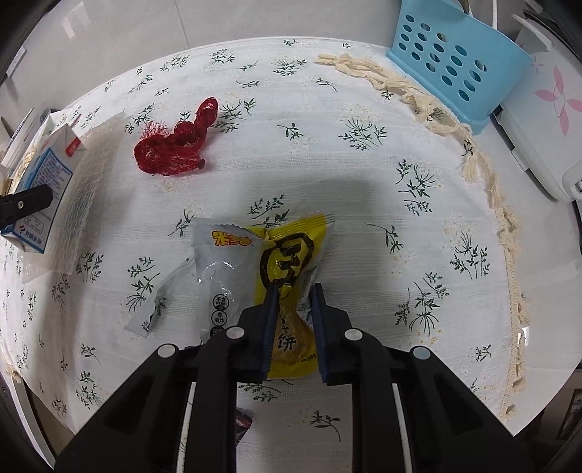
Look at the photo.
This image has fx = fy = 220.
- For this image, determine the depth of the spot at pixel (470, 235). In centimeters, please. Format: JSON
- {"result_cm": 13.9}
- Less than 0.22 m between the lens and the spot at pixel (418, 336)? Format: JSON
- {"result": true}
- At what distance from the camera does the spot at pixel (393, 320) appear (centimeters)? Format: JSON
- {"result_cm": 12.3}
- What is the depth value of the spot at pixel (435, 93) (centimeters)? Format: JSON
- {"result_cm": 17.2}
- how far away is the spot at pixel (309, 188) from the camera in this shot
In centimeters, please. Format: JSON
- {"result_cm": 14.9}
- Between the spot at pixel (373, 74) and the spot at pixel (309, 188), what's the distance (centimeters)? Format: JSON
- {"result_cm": 16.5}
